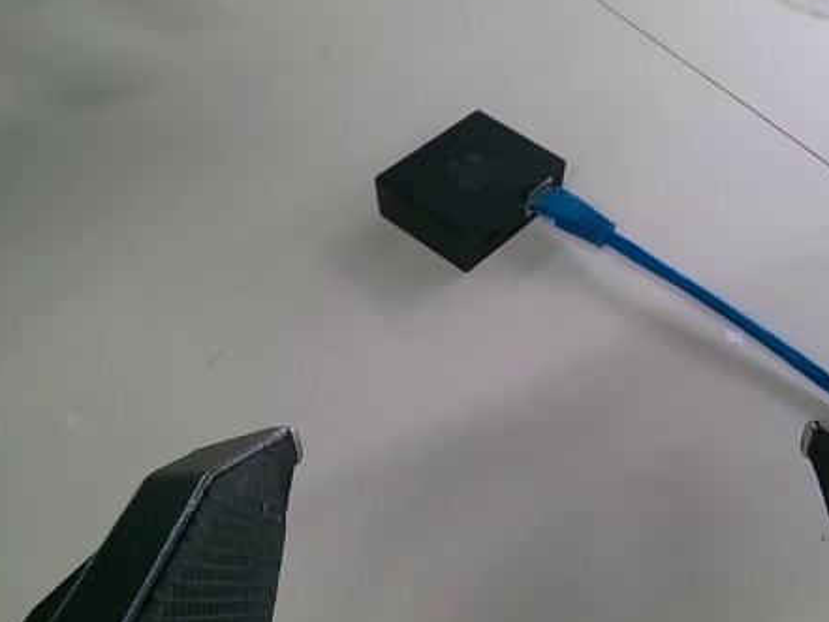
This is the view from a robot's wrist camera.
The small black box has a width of 46mm.
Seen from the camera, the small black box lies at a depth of 252mm.
